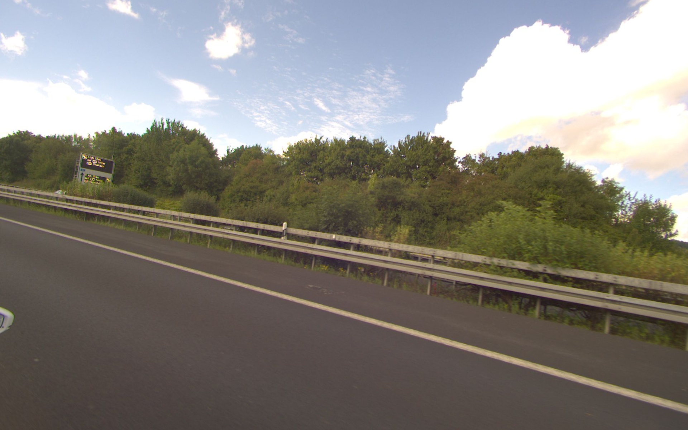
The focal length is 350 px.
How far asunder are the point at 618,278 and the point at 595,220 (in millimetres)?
26415

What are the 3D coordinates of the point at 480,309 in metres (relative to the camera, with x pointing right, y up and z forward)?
(2.97, -1.80, 7.77)

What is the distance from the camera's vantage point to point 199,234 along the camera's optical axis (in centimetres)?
1711

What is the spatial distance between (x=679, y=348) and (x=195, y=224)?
17216mm

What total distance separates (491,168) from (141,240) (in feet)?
121

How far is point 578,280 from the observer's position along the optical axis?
8625 mm

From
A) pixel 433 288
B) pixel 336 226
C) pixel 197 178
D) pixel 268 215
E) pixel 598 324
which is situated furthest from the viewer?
pixel 197 178

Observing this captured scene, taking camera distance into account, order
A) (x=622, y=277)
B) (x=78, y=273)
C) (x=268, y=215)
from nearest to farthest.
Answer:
(x=78, y=273)
(x=622, y=277)
(x=268, y=215)

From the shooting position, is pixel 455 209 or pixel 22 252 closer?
pixel 22 252

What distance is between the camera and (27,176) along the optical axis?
262ft

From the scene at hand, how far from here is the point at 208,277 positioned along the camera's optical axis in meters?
7.57

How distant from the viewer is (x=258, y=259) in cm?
1168

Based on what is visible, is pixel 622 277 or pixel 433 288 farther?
pixel 433 288

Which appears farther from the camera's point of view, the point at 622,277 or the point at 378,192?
the point at 378,192

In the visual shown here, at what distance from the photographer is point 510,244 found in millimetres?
8878

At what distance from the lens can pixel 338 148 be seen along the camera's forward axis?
151ft

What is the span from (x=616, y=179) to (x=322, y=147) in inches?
1325

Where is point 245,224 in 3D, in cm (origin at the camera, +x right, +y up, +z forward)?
(-379, -1, 1344)

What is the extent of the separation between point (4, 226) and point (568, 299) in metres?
17.2

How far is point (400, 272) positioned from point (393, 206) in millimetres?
22459

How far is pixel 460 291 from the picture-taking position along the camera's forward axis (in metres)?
10.1

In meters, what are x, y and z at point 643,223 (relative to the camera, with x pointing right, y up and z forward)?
(23.91, 0.13, 28.41)

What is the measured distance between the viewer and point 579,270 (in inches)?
338
